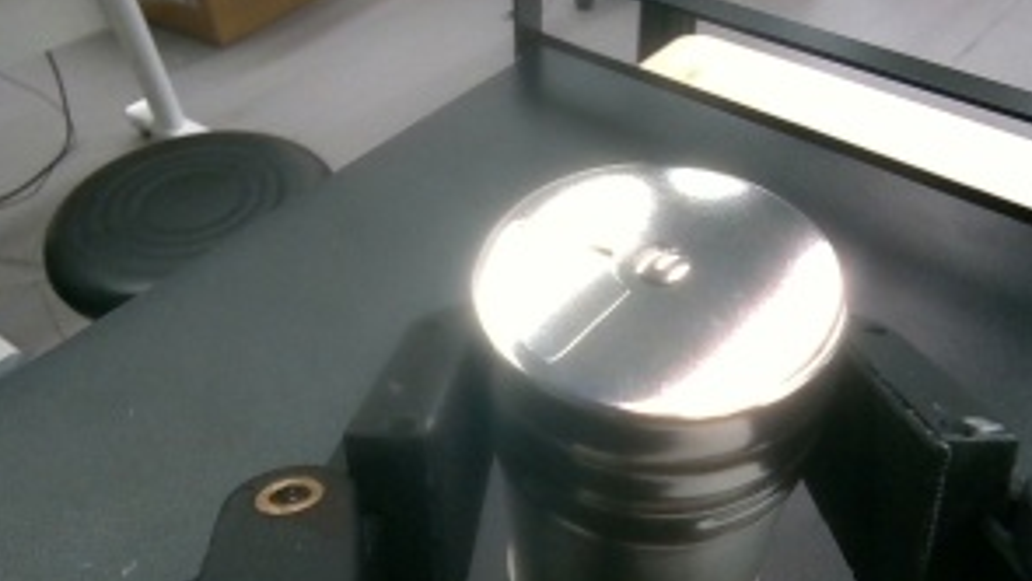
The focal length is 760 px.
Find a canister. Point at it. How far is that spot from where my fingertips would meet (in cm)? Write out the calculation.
Where the fingertips would meet: at (635, 390), depth ≈ 11.4 cm
Canister: at (652, 428), depth ≈ 6.2 cm
Ahead = object depth − fingertip depth = 6.2 − 11.4 = -5.2 cm
Right of the fingertips ≈ -0.3 cm
Down from the fingertips ≈ 0.0 cm
Total distance = √(ahead² + right² + down²) = √((-5.2)² + (-0.3)² + 0.0²) = 5.2 cm
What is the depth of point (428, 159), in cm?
22.6
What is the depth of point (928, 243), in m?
0.203
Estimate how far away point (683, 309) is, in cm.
6.7
